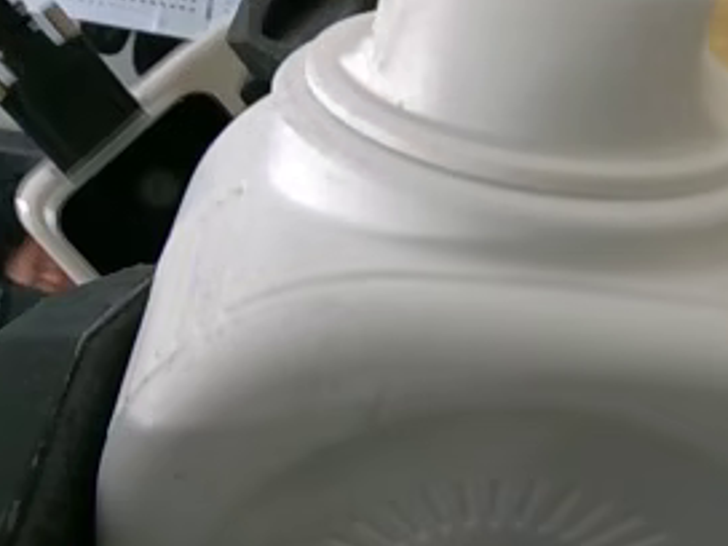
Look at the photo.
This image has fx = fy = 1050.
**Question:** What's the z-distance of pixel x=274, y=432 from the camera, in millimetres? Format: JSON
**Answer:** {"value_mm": 65}

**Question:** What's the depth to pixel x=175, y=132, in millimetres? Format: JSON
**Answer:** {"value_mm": 195}

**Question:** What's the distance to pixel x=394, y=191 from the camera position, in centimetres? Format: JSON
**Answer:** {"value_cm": 6.6}

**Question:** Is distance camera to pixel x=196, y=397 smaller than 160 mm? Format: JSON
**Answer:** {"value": true}

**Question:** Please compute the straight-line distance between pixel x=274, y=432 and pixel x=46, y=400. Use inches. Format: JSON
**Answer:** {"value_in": 0.7}

